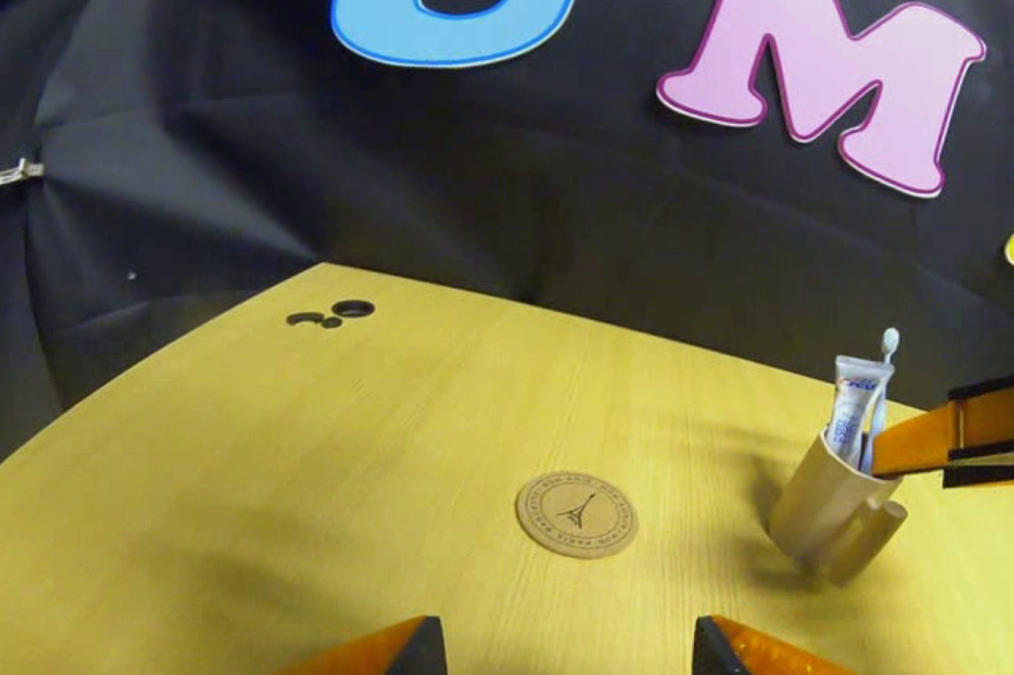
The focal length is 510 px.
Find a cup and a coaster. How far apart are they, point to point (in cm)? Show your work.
Cup: pixel (834, 512), depth ≈ 34.4 cm
Coaster: pixel (577, 515), depth ≈ 36.4 cm
Difference across the image ≈ 19.6 cm
Depth difference = 36.4 − 34.4 = 2.0 cm
Straight-line distance = √(difference across the image² + depth difference²) = √(19.6² + 2.0²) = 19.7 cm
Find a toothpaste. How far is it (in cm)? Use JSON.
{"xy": [853, 400], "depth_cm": 36.0}
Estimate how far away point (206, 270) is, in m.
0.568
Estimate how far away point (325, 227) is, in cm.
59.5
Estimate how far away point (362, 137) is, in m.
0.495
